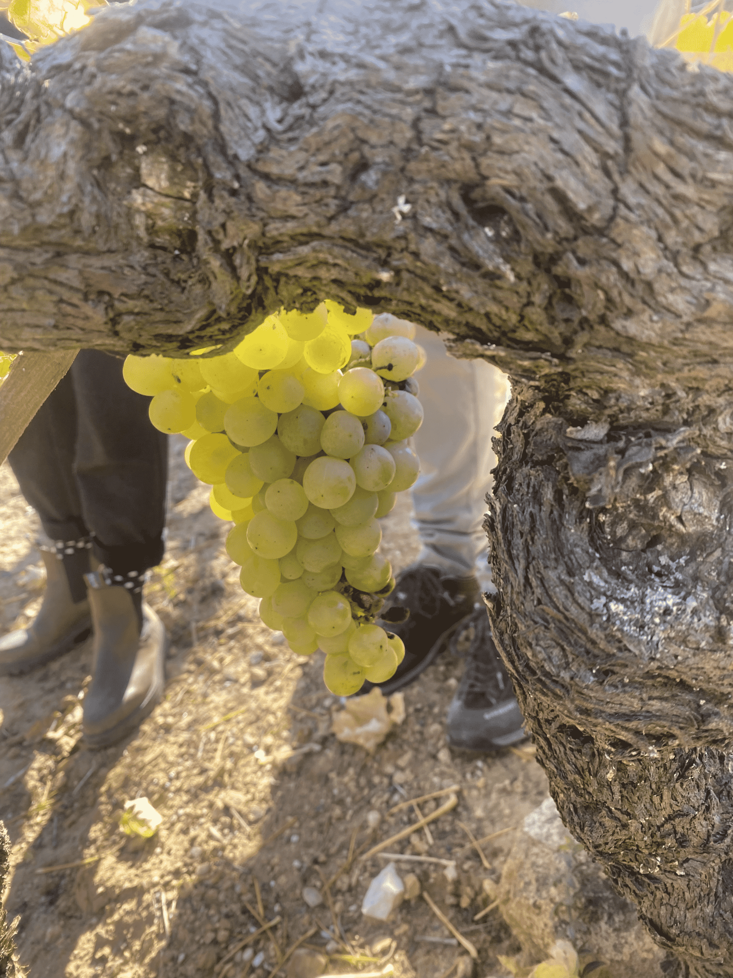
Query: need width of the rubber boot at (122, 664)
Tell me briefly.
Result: Roughly 0.12 m.
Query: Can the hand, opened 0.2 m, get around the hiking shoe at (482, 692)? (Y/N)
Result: Y
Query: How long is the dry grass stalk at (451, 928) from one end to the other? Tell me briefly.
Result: Best guess, 0.10 m.
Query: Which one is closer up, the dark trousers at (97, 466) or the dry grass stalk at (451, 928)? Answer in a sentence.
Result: The dry grass stalk is the nearer one.
